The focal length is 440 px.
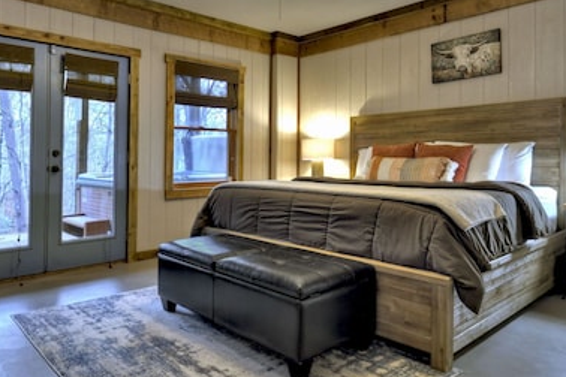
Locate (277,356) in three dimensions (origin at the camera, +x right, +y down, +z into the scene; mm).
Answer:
(-47, 848, 2384)

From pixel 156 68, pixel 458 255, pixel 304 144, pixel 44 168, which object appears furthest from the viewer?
pixel 304 144

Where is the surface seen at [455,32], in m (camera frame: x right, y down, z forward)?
(1.66, -1.55, 4.48)

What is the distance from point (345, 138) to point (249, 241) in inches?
110

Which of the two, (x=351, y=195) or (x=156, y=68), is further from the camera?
(x=156, y=68)

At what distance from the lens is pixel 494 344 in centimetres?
275

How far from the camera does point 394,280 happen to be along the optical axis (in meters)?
2.48

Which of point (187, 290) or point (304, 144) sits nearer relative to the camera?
point (187, 290)

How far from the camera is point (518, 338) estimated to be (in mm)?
2855

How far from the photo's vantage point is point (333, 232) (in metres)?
2.76

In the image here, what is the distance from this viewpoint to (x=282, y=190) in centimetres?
310

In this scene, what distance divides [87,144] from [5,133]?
0.72m

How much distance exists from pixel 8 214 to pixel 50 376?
1863 mm

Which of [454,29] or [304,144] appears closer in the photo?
[454,29]

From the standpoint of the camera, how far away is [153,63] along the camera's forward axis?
428cm

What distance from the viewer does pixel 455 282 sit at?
7.64 ft

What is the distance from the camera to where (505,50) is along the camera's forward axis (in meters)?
4.23

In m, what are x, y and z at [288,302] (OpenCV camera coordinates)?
(0.01, 0.51, 2.12)

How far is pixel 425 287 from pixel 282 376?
0.82 m

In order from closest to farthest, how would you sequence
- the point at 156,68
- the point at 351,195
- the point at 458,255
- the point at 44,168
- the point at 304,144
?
1. the point at 458,255
2. the point at 351,195
3. the point at 44,168
4. the point at 156,68
5. the point at 304,144

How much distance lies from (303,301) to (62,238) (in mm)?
2602

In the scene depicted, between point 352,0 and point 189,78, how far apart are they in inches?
73.6

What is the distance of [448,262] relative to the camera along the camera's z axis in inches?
92.1
